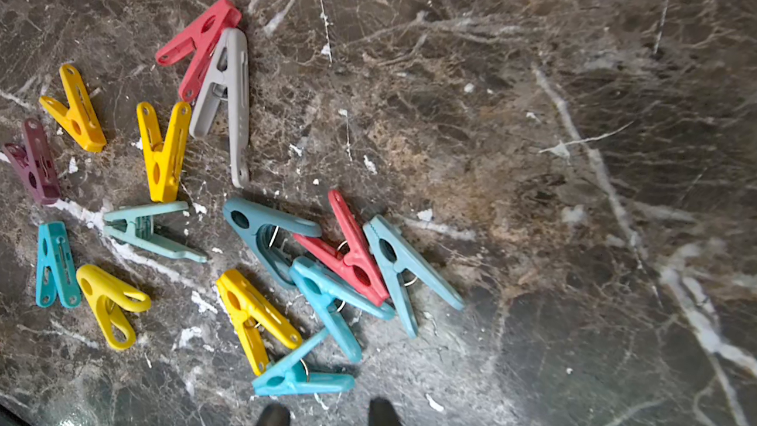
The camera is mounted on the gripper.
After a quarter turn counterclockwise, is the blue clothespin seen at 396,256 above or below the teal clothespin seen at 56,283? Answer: Above.
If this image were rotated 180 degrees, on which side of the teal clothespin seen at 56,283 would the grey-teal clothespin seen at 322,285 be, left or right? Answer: Left.
